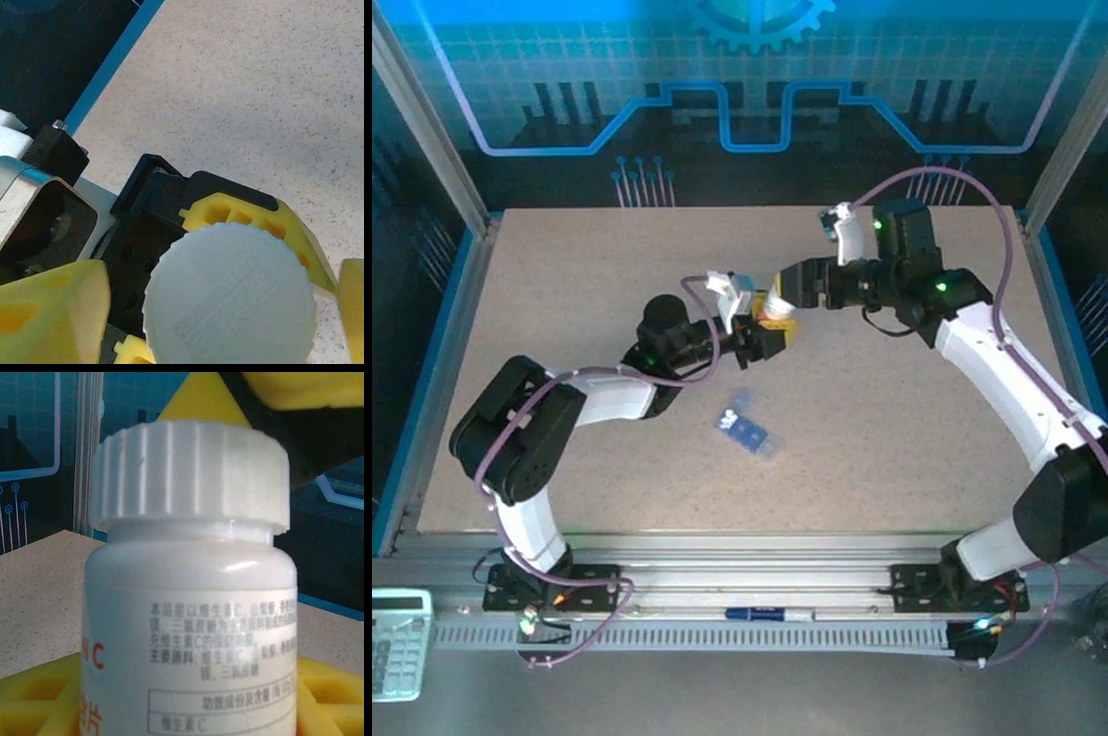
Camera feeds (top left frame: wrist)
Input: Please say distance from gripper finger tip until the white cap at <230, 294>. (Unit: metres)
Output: 0.004 m
